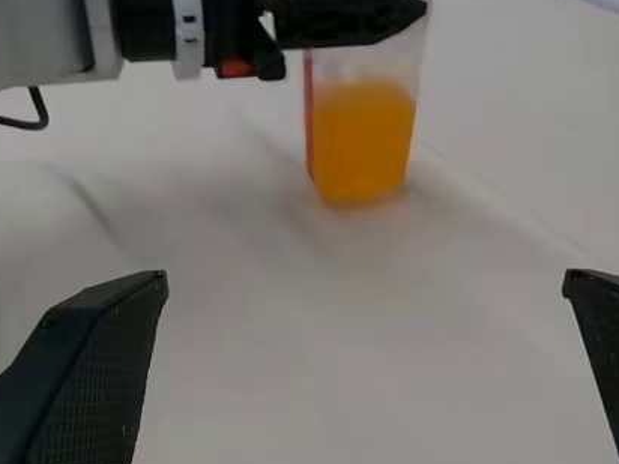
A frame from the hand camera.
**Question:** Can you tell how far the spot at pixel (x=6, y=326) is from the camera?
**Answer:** 10.4 inches

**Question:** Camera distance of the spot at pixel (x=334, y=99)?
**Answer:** 12.4 inches

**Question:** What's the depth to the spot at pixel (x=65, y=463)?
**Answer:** 2.5 inches

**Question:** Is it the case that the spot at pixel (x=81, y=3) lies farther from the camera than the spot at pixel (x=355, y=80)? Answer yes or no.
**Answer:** no

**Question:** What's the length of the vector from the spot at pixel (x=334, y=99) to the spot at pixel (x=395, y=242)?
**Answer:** 3.3 inches

